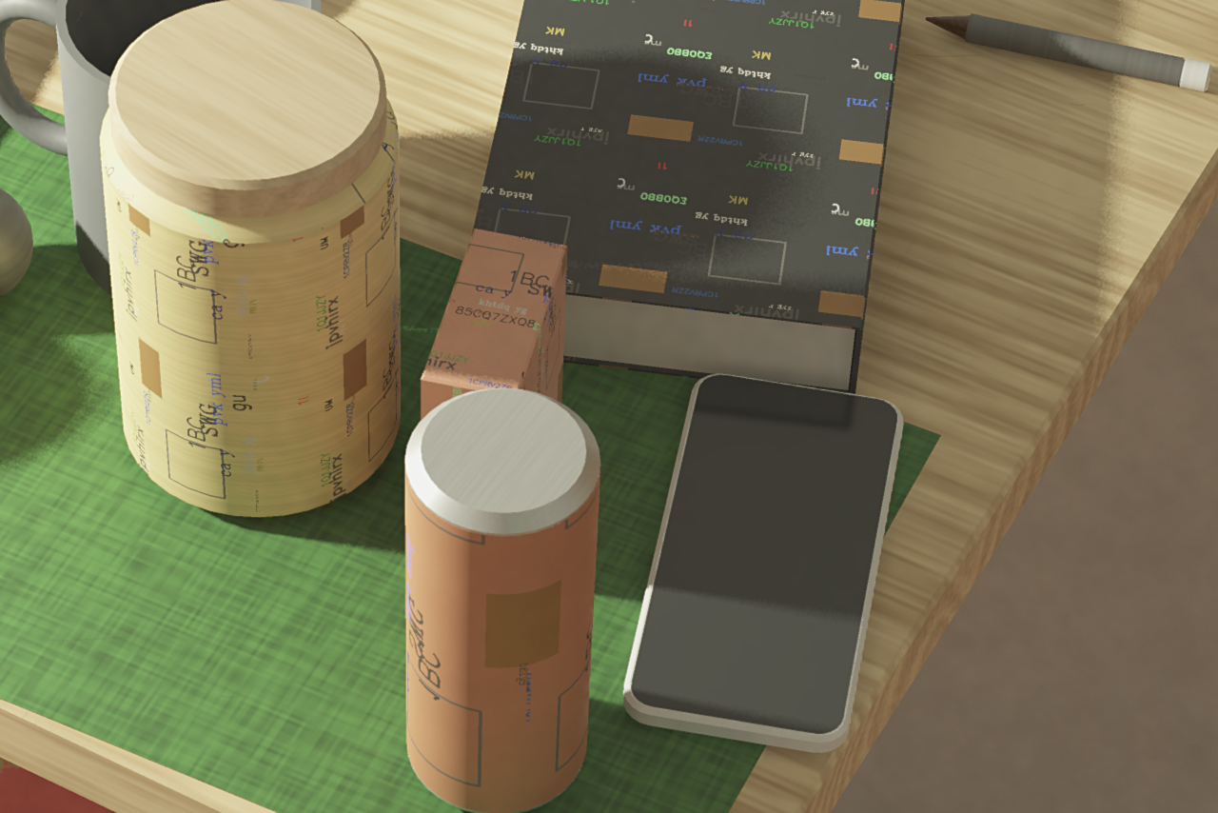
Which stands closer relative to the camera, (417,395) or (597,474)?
(597,474)

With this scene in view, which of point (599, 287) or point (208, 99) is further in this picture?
point (599, 287)

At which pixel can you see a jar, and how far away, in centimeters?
(254, 256), 114.8 centimeters

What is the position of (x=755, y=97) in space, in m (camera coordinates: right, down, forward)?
(0.049, -0.103, 1.328)

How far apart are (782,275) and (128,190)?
22.9cm

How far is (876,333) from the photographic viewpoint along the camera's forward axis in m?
1.303

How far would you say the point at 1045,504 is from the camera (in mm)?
2026

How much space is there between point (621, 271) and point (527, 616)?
0.670 ft

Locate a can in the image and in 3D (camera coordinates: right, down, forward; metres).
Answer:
(500, 598), at (-0.030, 0.052, 1.088)

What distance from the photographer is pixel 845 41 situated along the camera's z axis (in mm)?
1349

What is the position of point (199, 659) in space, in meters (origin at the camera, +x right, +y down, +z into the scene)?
(-0.123, 0.076, 1.202)

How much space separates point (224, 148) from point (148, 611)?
15.7 cm

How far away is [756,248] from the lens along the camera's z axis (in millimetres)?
1281

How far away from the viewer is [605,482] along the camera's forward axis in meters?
1.255

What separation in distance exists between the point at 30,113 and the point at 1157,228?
1.237ft

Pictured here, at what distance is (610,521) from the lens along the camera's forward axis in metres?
1.244

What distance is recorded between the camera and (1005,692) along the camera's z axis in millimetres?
2143

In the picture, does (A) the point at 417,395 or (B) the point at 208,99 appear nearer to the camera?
(B) the point at 208,99

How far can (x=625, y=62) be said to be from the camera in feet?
4.389
